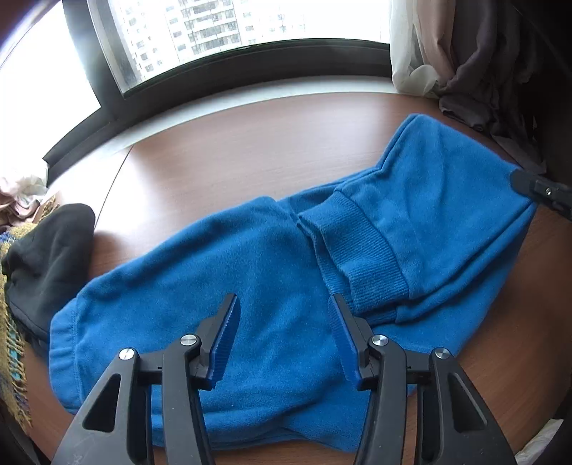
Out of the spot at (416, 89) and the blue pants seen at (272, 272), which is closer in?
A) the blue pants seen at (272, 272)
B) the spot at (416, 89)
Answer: A
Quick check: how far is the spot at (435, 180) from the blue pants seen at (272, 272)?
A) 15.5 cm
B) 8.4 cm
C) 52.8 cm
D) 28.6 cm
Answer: A
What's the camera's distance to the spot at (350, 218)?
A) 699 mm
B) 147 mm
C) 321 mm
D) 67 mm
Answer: B
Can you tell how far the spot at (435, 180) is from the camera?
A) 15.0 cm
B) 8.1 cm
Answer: A
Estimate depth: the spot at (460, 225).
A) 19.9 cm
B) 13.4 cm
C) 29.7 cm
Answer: B
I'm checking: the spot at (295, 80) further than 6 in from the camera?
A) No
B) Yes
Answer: B
